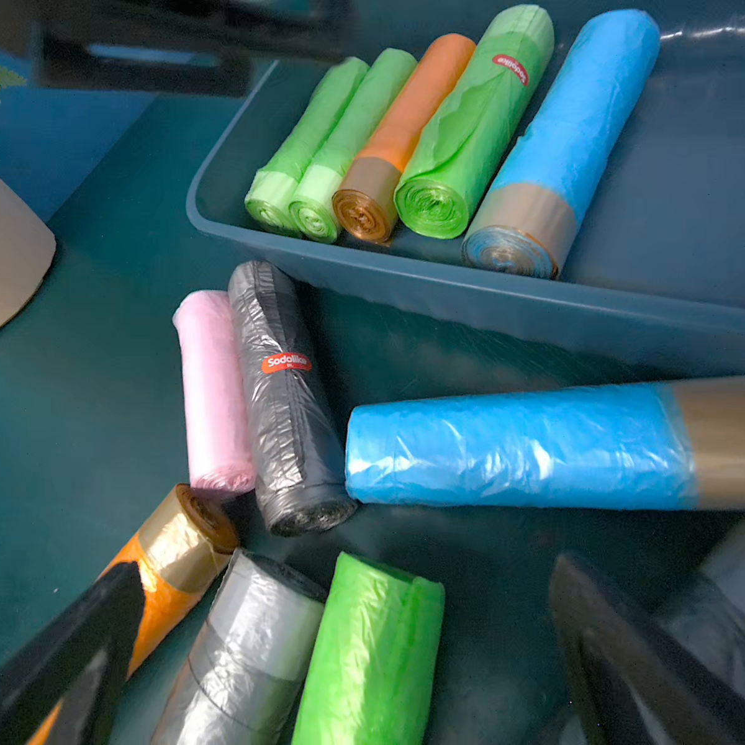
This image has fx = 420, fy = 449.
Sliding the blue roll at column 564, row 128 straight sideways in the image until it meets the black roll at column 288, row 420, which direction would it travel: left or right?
left
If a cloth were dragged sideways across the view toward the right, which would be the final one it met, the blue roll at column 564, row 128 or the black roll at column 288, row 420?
the blue roll
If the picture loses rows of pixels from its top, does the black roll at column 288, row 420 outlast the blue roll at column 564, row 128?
yes
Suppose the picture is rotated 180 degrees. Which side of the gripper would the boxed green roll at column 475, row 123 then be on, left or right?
left
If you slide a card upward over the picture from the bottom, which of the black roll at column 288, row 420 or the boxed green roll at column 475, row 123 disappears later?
the boxed green roll
